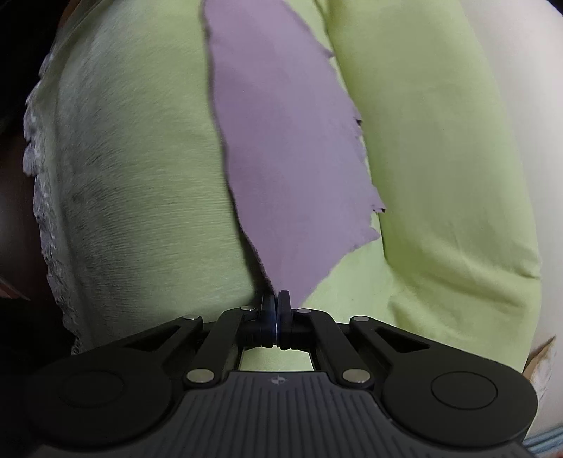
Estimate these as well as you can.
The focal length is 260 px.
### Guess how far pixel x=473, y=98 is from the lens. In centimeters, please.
37.9

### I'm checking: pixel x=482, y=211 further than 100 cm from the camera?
No

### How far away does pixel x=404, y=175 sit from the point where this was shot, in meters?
0.491

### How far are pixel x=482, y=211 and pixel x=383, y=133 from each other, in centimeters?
27.1

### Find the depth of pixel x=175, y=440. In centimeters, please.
3.5

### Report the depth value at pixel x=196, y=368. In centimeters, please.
5.9

